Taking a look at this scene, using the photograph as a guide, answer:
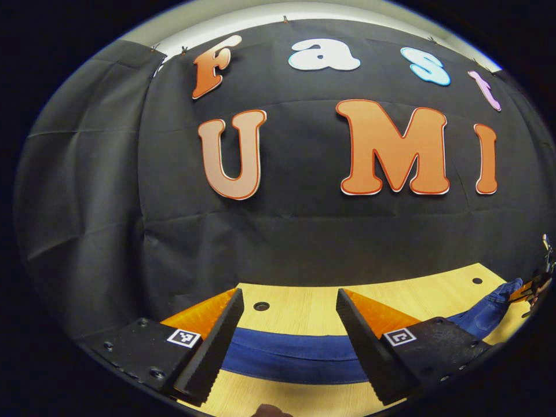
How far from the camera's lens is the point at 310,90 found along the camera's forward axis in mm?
432

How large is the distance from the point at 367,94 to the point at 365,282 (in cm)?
68.3

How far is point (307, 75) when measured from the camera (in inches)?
16.45

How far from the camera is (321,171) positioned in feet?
1.610

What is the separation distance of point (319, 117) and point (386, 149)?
20.7cm

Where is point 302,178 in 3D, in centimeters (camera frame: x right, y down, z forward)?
(6.7, -9.7, 51.1)

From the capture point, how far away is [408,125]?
1.222 feet

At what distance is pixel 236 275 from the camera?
2.224 feet

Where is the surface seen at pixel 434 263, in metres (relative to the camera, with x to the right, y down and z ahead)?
(0.552, 0.218, 0.454)

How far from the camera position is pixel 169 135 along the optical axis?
0.517 meters

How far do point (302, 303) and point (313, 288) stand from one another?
0.303 ft

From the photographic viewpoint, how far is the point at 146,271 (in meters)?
0.518

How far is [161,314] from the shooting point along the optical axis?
52.0cm

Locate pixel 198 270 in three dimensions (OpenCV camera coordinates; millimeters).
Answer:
(-302, 263, 619)

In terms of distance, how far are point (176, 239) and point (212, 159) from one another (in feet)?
1.106

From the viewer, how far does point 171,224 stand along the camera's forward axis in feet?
1.858

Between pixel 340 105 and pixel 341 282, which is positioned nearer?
pixel 340 105

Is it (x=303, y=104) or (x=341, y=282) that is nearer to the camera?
(x=303, y=104)

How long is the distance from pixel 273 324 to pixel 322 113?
696 mm

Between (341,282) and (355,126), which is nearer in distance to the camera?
(355,126)

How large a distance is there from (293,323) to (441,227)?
57.0 cm
